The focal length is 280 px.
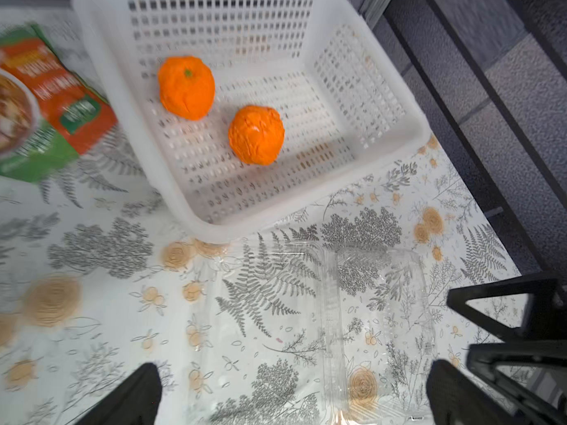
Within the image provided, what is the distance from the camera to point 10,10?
0.331 m

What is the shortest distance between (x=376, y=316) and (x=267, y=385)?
0.523ft

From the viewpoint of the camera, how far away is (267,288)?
1.046 feet

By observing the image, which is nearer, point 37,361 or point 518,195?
point 37,361

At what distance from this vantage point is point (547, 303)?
0.204 m

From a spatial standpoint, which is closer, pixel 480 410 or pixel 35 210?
pixel 480 410

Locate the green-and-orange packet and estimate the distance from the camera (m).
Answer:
(12, 99), 0.281 m

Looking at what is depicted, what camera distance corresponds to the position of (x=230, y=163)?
35.6 centimetres

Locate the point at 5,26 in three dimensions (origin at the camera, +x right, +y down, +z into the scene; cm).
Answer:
(-31.0, -19.5, 32.1)

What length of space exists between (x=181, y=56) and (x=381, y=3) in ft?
1.709

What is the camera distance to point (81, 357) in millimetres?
240

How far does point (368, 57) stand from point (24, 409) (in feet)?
1.662

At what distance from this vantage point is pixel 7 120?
0.903 ft

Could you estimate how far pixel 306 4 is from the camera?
0.391 meters

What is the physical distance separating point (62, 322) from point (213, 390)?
0.145 m

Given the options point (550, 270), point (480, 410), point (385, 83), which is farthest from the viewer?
point (550, 270)

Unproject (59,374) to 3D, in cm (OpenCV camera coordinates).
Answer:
(-18.4, 12.5, 23.2)

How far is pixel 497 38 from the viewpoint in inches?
18.74
